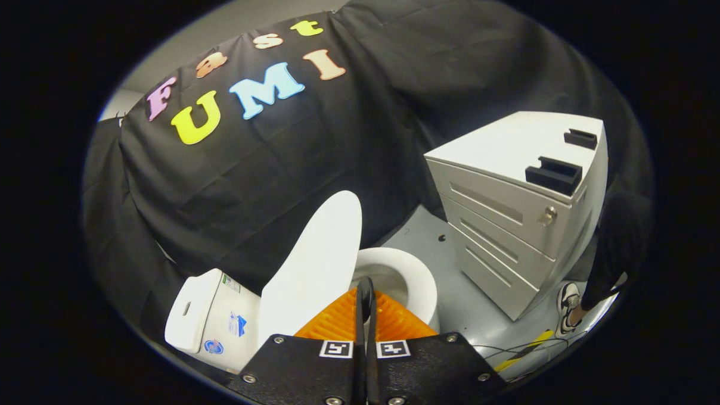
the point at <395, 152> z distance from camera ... 1.159 meters
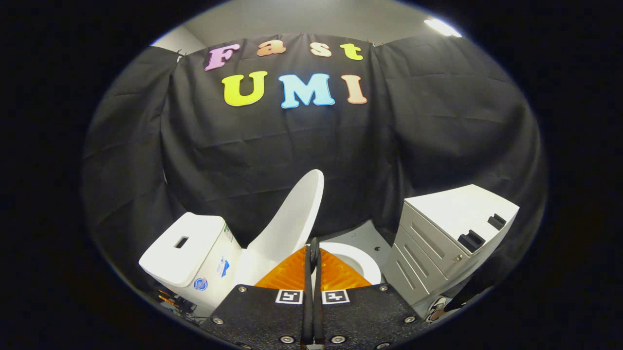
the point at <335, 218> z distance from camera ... 1.222 meters
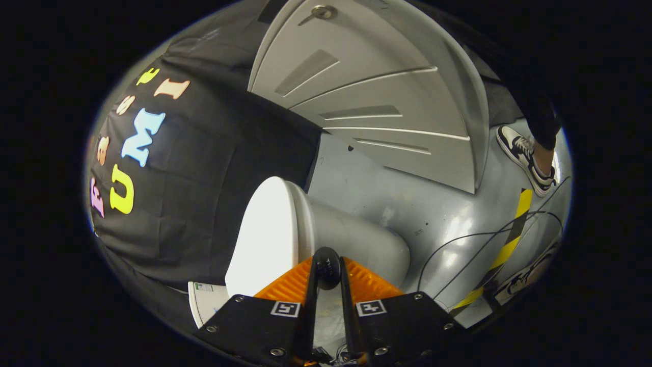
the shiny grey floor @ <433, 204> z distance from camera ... 0.426 meters
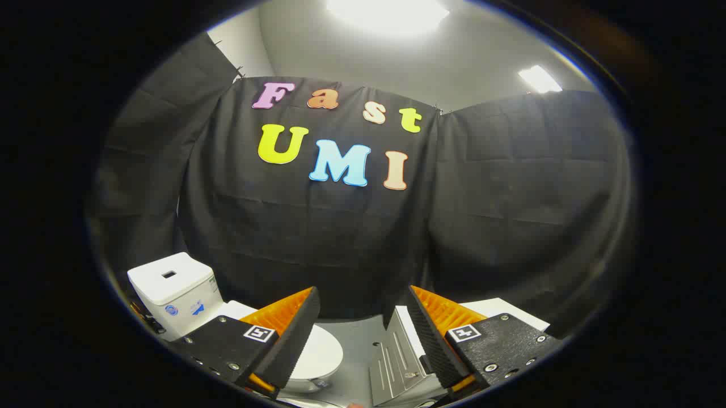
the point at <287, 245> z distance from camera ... 1.012 meters
